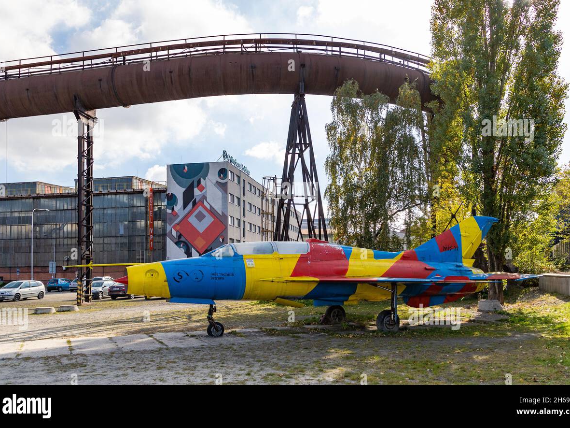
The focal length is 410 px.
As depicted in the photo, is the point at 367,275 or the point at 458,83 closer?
the point at 367,275

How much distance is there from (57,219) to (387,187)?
6963cm

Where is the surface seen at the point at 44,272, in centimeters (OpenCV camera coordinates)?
(-4269, 1034, 7436)

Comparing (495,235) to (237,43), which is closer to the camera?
(495,235)

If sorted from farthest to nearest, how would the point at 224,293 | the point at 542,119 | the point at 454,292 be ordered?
the point at 542,119 > the point at 454,292 > the point at 224,293

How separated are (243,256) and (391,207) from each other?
1377 cm

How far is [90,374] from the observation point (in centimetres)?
834

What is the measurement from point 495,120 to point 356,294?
37.8 ft

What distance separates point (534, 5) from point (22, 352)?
25.0m

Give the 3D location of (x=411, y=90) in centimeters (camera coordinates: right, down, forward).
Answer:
(801, -778, 2601)

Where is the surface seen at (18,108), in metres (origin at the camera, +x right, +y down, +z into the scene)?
(-18.11, -7.16, 28.44)

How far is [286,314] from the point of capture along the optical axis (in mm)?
20298

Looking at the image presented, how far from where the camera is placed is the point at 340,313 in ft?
54.8

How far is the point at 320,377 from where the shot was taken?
7.97 m

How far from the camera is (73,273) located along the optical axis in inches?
2919

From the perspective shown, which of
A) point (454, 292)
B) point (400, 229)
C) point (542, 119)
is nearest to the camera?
point (454, 292)

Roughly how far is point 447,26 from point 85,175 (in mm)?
26173

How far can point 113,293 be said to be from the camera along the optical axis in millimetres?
37329

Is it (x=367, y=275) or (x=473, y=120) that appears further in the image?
(x=473, y=120)

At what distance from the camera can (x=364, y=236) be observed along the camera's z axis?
24657 millimetres

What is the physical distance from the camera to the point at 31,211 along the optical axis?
76.2m

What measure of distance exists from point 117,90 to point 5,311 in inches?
619

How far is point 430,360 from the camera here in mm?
9607
